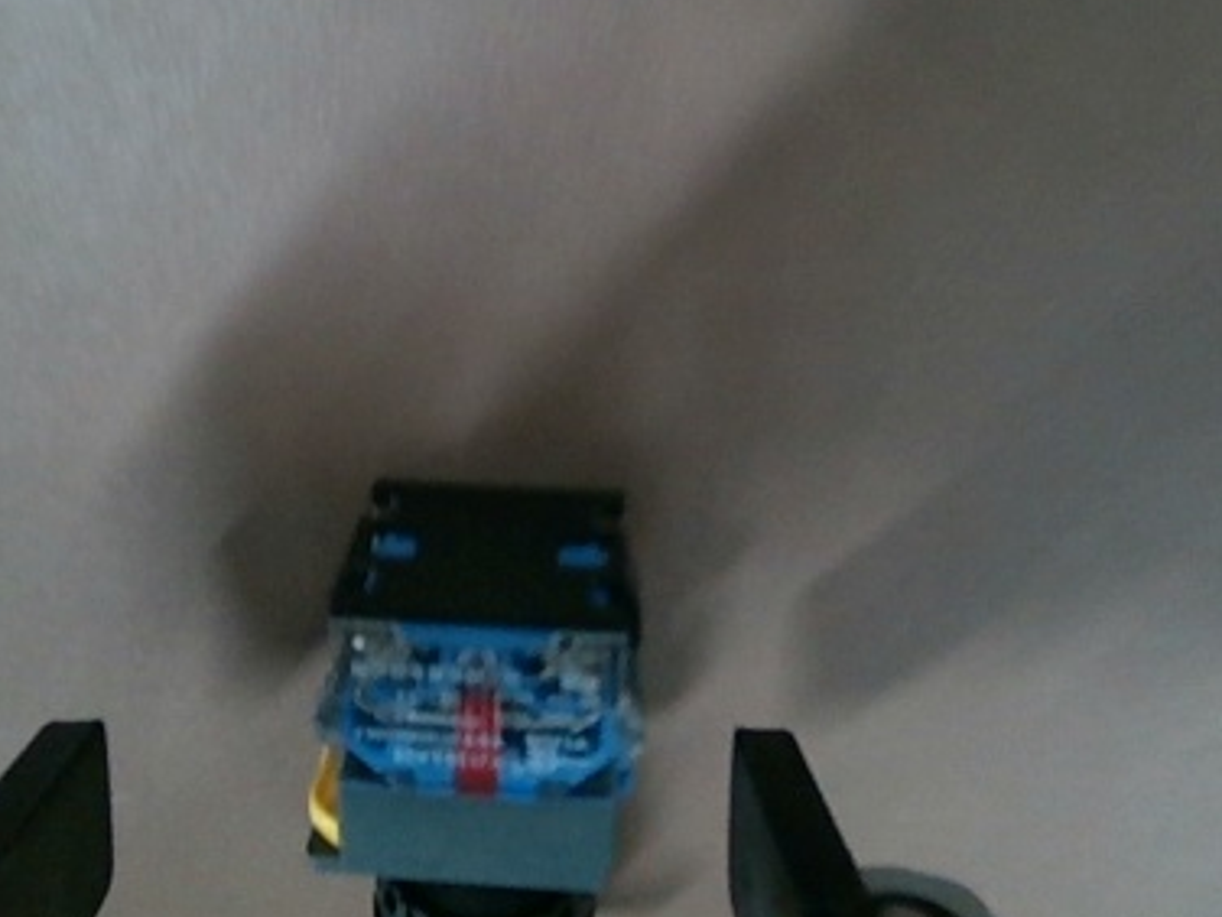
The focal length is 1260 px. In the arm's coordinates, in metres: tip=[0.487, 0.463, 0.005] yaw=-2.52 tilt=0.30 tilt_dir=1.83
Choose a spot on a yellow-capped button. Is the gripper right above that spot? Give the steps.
Yellow-capped button: at (479, 752)
Spot straight below the gripper: (432, 775)
Error right in the image ≈ 0.008 m
Error up in the image ≈ 0.019 m
Image right, in the arm's axes = (cos(yaw), sin(yaw)) = (cos(-2.52), sin(-2.52)) = (-0.813, -0.582)
Image up, in the arm's axes = (-sin(yaw), cos(yaw)) = (0.582, -0.813)
Move = error right · image right + error up · image up = 0.008 · (-0.813, -0.582) + 0.019 · (0.582, -0.813) = (0.005, -0.020) m
New position = tip + move = (0.487, 0.463) + (0.005, -0.020) = (0.492, 0.443) m
Length of the move = √(0.005² + (-0.020)²) = 0.021 m
Lined up (within 0.02 m)? 0.021 ≥ 0.02, so no
